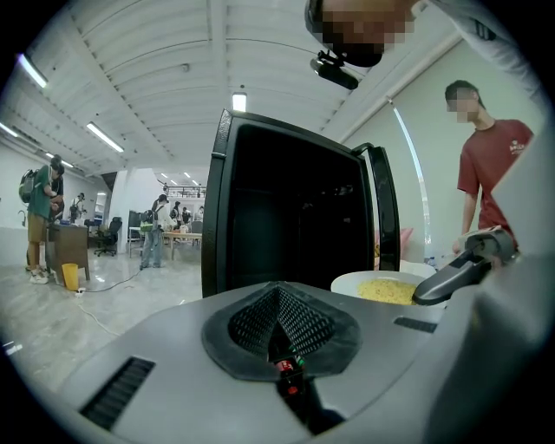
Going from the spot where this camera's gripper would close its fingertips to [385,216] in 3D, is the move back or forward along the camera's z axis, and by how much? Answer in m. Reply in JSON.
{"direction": "forward", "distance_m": 0.145}

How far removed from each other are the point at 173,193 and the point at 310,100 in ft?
13.729

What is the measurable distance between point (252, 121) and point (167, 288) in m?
2.172

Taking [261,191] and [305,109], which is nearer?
[261,191]

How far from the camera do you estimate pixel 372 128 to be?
148.8cm

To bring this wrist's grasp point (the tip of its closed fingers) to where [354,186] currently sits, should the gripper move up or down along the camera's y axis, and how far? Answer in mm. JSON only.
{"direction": "up", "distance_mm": 142}

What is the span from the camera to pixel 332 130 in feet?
6.965

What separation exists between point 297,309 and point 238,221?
1.410 feet

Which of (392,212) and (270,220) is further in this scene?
(270,220)

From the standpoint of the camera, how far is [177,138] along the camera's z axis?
213.9 centimetres

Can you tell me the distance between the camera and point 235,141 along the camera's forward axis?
0.617ft

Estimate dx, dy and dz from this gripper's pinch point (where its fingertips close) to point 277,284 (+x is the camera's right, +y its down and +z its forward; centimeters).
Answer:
(-0.7, -0.1, -1.0)

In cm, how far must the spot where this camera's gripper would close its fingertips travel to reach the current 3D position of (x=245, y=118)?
25.9

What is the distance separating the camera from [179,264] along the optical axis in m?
2.439

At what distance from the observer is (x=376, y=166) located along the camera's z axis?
268 millimetres

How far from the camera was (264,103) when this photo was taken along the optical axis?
1.697 meters

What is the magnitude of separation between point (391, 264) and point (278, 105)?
8.248 ft

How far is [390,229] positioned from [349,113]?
2439 millimetres

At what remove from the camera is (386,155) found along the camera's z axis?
0.252 metres

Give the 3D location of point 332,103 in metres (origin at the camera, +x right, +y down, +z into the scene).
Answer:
(0.918, -1.938, 1.652)

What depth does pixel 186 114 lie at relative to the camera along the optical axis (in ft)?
5.313

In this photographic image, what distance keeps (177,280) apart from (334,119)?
3.857 meters

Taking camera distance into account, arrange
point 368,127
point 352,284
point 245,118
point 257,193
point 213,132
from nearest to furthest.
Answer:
point 352,284, point 245,118, point 257,193, point 368,127, point 213,132

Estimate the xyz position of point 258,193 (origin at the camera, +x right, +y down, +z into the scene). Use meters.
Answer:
(-0.072, -0.104, 0.508)

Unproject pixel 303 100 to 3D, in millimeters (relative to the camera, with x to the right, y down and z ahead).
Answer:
(411, -1911, 1632)

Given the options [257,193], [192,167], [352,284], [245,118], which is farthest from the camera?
[192,167]

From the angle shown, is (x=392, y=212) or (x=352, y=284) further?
(x=392, y=212)
